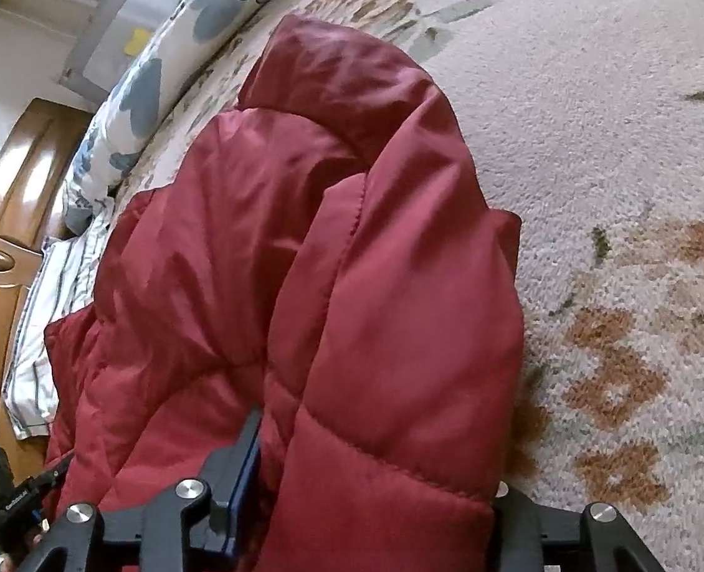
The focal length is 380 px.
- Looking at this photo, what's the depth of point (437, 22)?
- About 25.3 cm
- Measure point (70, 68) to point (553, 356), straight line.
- About 206.6 cm
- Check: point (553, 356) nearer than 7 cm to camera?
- No
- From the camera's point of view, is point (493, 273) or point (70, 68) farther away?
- Point (70, 68)
